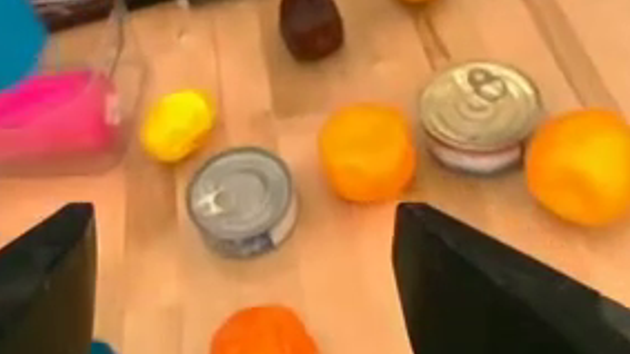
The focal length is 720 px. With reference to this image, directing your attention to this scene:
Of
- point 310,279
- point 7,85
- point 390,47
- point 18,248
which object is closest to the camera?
point 18,248

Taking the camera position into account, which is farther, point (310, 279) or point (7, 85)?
point (310, 279)

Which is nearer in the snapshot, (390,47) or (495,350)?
(495,350)

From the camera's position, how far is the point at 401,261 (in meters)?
0.107

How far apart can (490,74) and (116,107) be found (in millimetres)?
333

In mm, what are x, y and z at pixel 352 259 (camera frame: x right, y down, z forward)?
(25, 61, 569)

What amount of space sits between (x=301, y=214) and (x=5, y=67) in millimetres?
271

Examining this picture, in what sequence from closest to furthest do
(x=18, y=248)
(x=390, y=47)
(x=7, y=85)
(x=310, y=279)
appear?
1. (x=18, y=248)
2. (x=7, y=85)
3. (x=310, y=279)
4. (x=390, y=47)

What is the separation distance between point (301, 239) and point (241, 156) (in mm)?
83

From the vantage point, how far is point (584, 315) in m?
0.078

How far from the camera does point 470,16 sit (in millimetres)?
704

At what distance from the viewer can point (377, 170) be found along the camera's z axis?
0.554 m

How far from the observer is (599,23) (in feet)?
2.221

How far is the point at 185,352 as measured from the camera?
0.543 m

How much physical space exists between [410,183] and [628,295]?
0.163 meters

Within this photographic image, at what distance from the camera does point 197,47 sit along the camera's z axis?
0.742 m

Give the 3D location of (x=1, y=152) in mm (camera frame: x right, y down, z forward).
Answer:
(-298, -21, 645)

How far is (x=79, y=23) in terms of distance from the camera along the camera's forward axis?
0.790 m

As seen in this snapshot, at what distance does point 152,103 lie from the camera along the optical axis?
0.701 metres

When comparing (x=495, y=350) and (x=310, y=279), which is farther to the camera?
(x=310, y=279)

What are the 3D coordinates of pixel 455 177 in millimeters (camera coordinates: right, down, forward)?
(105, -2, 599)

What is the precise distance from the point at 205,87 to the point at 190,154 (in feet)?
0.278

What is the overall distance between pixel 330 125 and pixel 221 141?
0.425 feet
